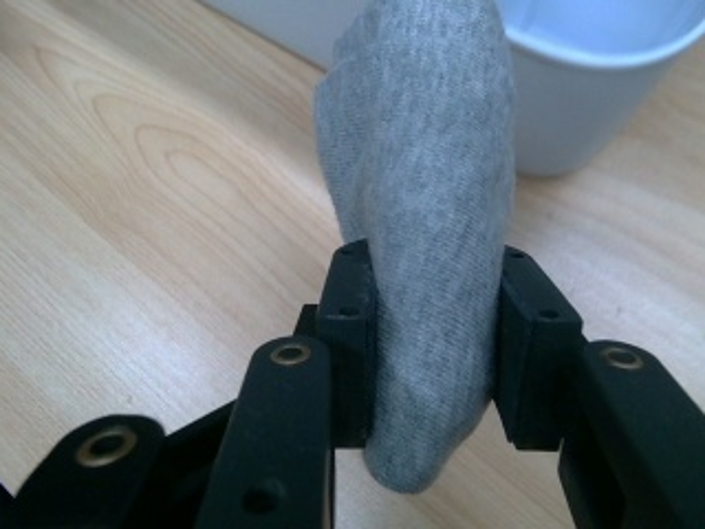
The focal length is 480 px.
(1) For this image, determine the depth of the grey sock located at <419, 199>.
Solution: Close to 0.076 metres.
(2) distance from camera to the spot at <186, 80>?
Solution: It's roughly 0.234 metres from the lens.
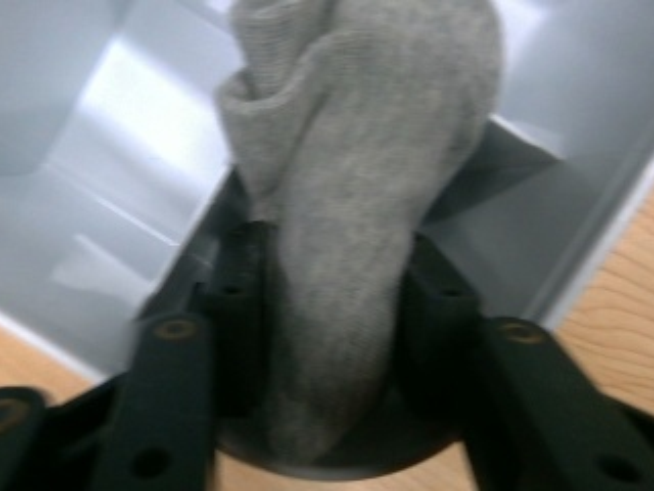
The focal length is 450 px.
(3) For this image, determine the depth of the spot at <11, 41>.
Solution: Close to 0.098 metres.
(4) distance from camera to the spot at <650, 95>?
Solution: It's roughly 0.085 metres from the lens.
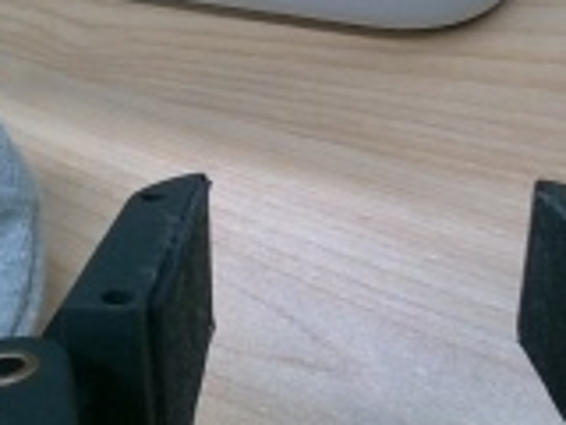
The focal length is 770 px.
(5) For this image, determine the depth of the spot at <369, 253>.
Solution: Close to 0.152 metres.
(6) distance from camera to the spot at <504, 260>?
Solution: It's roughly 0.146 metres from the lens.
